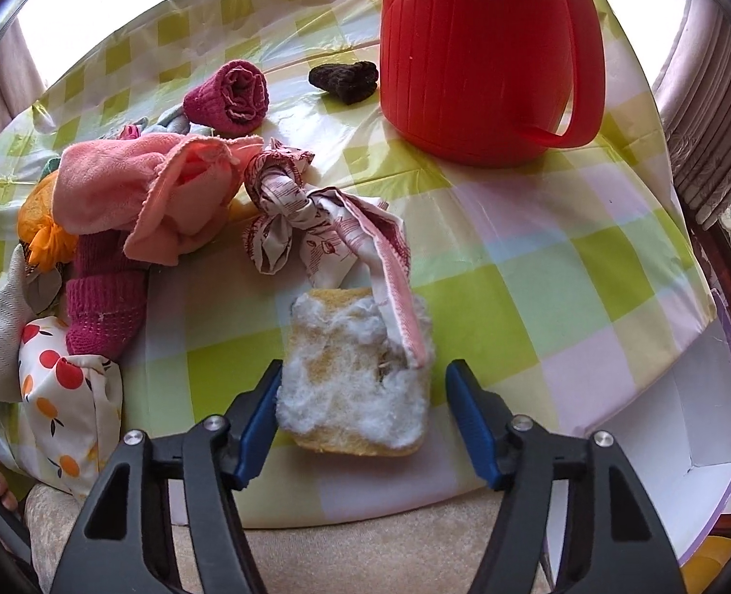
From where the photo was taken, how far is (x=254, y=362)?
0.433 ft

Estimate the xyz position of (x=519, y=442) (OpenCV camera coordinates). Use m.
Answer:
(0.043, 0.041, 0.069)

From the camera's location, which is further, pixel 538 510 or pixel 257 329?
pixel 257 329

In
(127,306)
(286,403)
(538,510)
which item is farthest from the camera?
(127,306)

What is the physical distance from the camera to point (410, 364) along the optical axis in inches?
3.89

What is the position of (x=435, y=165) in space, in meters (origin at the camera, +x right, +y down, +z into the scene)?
(0.045, -0.084, 0.174)

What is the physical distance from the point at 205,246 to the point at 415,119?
0.496 feet

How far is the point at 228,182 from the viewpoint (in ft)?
0.392

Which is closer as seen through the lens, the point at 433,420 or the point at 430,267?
the point at 433,420

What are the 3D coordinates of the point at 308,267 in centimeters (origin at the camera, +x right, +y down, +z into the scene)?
(-2.8, -1.5, 14.6)

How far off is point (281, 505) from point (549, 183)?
242 millimetres

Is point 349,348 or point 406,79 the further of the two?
point 406,79

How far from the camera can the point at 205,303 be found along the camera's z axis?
0.147m

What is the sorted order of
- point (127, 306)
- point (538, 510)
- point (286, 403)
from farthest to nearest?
point (127, 306) > point (286, 403) > point (538, 510)

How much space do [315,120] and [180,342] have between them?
190 mm

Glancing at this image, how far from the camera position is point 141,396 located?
126 millimetres

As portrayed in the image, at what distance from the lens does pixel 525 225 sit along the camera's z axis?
0.152 metres

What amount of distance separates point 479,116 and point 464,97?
0.015 m

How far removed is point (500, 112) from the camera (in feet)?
0.422

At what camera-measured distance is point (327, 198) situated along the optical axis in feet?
0.404

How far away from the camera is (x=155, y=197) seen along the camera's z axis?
0.291ft

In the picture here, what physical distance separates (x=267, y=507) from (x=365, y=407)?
0.236 ft

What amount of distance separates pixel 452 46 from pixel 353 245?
115 millimetres
